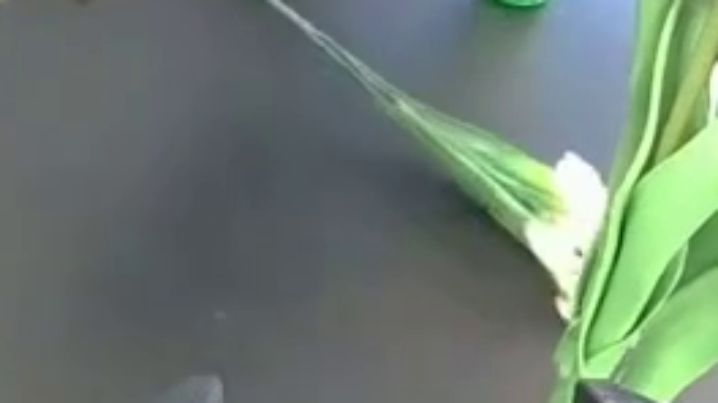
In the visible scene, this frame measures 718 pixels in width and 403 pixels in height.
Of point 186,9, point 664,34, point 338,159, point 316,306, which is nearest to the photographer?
point 664,34

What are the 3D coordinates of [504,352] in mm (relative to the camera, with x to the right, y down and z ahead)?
(75, 78, 452)

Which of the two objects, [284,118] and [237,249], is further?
[284,118]

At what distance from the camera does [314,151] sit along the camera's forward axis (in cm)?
54.4

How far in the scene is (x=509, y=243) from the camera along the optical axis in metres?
0.505

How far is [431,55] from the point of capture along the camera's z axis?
0.624 meters

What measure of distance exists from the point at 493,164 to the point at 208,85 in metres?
0.192

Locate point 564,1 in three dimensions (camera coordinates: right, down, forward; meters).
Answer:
(0.155, -0.150, 0.686)

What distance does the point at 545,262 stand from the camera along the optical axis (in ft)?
1.623

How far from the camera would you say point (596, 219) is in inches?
20.11

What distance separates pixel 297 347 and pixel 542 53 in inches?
12.17

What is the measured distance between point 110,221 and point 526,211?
234 mm

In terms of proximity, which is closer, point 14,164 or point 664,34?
point 664,34

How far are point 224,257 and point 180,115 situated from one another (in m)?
0.121

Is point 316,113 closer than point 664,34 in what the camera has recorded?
No

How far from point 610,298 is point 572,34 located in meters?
0.517

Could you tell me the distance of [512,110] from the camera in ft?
1.931

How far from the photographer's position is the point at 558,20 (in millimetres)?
667

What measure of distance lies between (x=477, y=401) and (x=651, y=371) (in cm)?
25.3

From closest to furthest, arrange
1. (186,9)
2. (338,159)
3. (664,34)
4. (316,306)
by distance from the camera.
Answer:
(664,34)
(316,306)
(338,159)
(186,9)

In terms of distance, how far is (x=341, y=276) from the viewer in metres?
0.477

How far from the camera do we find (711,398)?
17.44 inches

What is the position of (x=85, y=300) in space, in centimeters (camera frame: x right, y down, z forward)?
(-14.1, 5.2, 45.0)
